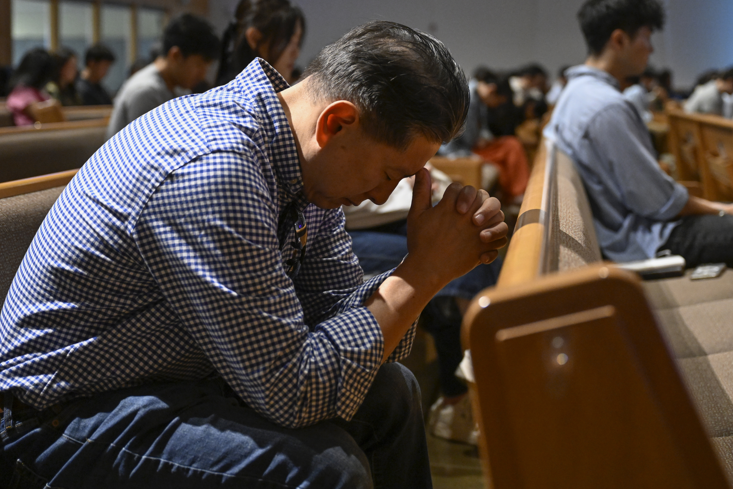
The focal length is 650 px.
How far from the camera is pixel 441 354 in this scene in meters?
1.86

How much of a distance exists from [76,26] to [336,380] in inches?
394

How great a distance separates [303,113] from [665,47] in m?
11.9

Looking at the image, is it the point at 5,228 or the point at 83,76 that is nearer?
the point at 5,228

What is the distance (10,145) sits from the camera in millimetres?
1912

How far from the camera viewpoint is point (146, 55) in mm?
10549

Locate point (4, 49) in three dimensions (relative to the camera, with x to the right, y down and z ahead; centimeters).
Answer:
(-458, -247, 822)

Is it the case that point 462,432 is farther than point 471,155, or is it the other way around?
point 471,155

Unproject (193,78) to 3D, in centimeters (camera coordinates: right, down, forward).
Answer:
(-77, -74, 287)

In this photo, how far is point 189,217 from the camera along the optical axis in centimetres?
74

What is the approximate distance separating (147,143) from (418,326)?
1.43 meters

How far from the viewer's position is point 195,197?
742 millimetres

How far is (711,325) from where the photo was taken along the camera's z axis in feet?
4.67

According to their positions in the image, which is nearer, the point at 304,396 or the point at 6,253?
the point at 304,396

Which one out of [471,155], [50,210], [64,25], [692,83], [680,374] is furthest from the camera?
[692,83]

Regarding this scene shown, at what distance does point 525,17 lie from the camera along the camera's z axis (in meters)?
11.4

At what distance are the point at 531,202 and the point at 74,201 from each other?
702 millimetres

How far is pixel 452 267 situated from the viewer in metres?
0.89

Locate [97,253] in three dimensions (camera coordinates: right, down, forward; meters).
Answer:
(-0.33, 0.01, 0.81)

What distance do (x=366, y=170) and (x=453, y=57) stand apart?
0.22 meters

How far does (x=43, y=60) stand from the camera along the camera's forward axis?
426cm

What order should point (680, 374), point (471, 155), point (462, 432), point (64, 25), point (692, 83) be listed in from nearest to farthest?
point (680, 374), point (462, 432), point (471, 155), point (64, 25), point (692, 83)

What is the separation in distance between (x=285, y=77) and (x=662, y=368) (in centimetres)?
213
